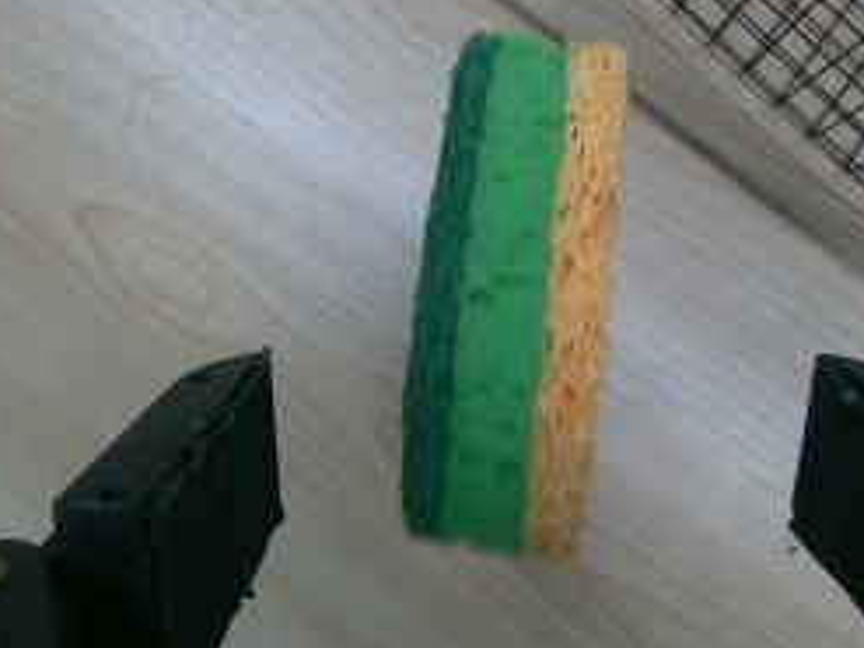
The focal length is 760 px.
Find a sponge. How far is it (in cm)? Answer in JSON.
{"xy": [512, 299], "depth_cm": 10.3}
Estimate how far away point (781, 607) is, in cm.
20.1
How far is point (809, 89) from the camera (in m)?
0.21
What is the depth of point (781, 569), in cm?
20.2
